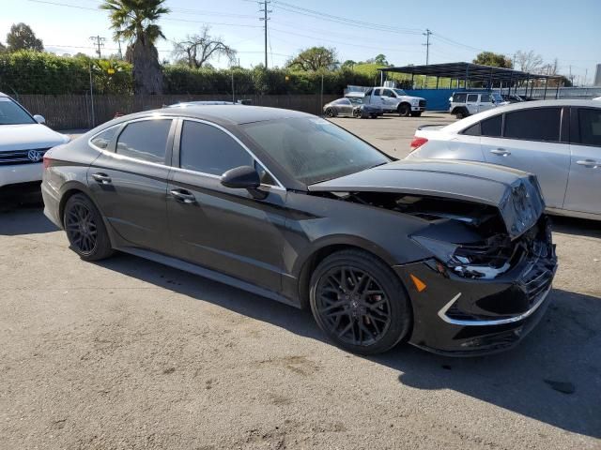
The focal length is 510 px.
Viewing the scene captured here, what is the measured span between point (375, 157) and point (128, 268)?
267 centimetres

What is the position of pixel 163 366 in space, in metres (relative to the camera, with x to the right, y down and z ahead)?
(-0.90, 0.93, 3.32)

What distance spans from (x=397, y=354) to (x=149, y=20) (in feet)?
95.4

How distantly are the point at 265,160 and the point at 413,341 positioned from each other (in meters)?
1.67

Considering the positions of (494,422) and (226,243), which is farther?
(226,243)

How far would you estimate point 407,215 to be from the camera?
3174 millimetres

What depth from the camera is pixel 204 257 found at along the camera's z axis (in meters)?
4.14

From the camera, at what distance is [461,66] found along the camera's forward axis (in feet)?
140

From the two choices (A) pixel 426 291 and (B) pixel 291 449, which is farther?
(A) pixel 426 291

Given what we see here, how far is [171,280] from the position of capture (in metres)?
4.76

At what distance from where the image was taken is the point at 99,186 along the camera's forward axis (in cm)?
481

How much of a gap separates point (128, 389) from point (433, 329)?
188 cm

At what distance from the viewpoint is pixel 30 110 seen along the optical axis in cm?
2339

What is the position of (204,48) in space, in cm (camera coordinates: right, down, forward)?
(-1363, -2506, 7162)

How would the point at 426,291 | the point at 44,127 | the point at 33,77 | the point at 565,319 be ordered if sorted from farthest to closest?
the point at 33,77
the point at 44,127
the point at 565,319
the point at 426,291

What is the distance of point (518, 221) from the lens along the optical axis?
129 inches

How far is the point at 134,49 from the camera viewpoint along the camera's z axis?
2845cm

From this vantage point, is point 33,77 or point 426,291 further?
point 33,77

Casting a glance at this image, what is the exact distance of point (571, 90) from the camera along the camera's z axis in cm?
4019

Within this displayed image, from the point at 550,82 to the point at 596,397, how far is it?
8132 centimetres

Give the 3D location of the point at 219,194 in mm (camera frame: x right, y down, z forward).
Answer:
(-631, -237, 3930)

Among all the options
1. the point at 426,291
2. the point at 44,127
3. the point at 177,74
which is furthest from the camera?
the point at 177,74

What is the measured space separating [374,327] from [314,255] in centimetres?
62
